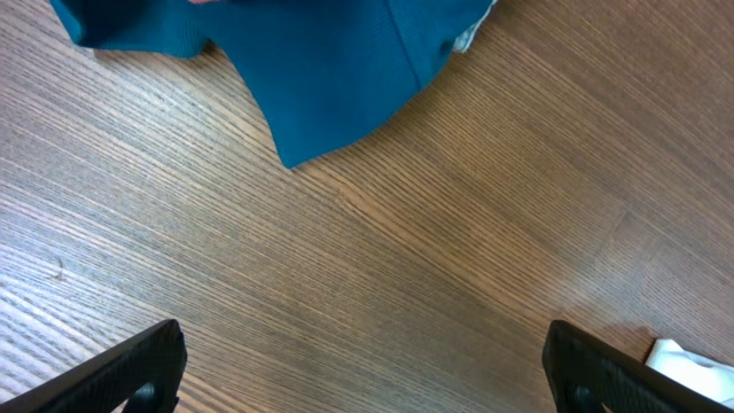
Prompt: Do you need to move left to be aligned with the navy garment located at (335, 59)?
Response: yes

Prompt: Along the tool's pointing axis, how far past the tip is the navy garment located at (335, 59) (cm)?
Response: The navy garment located at (335, 59) is 8.2 cm ahead.

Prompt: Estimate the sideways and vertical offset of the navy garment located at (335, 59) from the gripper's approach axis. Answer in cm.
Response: To line the gripper up with the navy garment located at (335, 59) in its own frame, it should move 1.2 cm left and 6.0 cm up.

